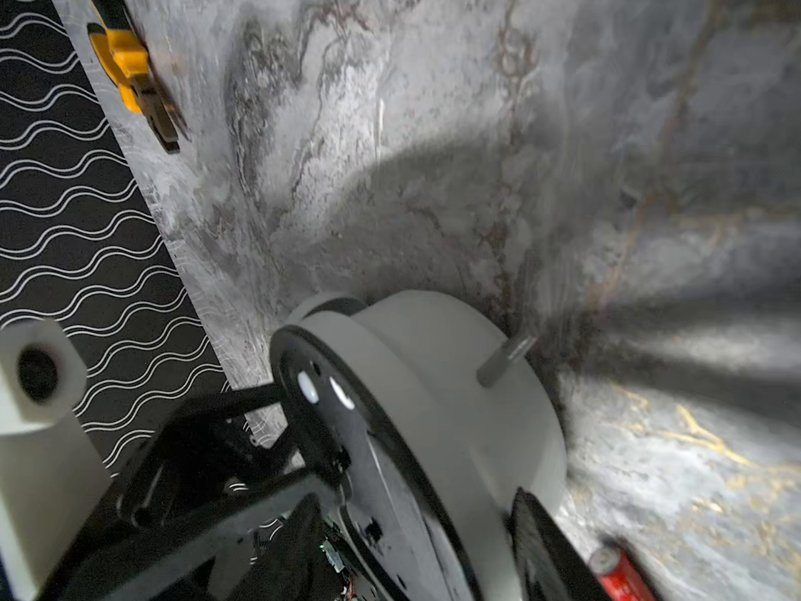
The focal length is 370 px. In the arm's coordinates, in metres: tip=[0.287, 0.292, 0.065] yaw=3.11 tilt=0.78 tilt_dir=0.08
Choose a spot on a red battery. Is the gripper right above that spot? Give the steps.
Red battery: pixel (612, 567)
Going straight down, the gripper lands at: (422, 516)
Offset right in the picture ≈ 0.039 m
Offset up in the picture ≈ -0.041 m
Picture right, in the arm's axes = (cos(yaw), sin(yaw)) = (cos(3.11), sin(3.11)) = (-1.000, 0.032)
Picture up, in the arm's axes = (-sin(yaw), cos(yaw)) = (-0.032, -1.000)
Move = offset right · picture right + offset up · picture up = 0.039 · (-1.000, 0.032) + (-0.041) · (-0.032, -1.000) = (-0.038, 0.042) m
Goal = tip + move = (0.287, 0.292) + (-0.038, 0.042) = (0.249, 0.334) m
Distance to move = √((-0.038)² + 0.042²) = 0.057 m
Lined up (within 0.02 m)? 0.057 ≥ 0.02, so no
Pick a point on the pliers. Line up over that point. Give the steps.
Pliers: pixel (117, 46)
Going straight down, the gripper lands at: (422, 516)
Offset right in the picture ≈ -0.344 m
Offset up in the picture ≈ 0.106 m
Picture right, in the arm's axes = (cos(yaw), sin(yaw)) = (cos(3.11), sin(3.11)) = (-1.000, 0.032)
Picture up, in the arm's axes = (-sin(yaw), cos(yaw)) = (-0.032, -1.000)
Move = offset right · picture right + offset up · picture up = -0.344 · (-1.000, 0.032) + 0.106 · (-0.032, -1.000) = (0.341, -0.117) m
Goal = tip + move = (0.287, 0.292) + (0.341, -0.117) = (0.628, 0.175) m
Distance to move = √(0.341² + (-0.117)²) = 0.361 m
Lined up before moving (within 0.02 m)? 0.361 ≥ 0.02, so no
